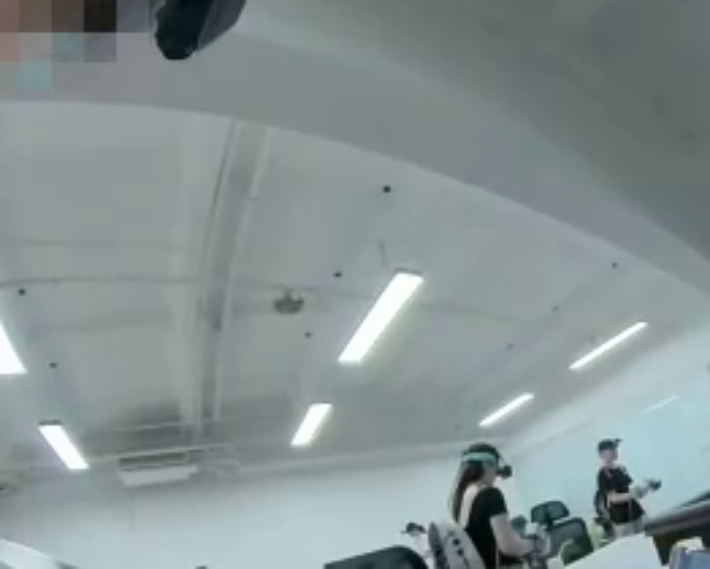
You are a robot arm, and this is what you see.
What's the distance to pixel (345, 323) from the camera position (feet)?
Approximately 14.6 ft.
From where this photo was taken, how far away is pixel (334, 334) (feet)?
Approximately 15.0 ft.
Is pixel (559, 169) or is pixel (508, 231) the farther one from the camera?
Pixel (508, 231).
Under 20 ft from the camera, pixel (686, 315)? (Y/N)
Y.
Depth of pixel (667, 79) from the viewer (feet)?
Approximately 7.2 ft.
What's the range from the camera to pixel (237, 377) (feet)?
Approximately 16.1 ft.
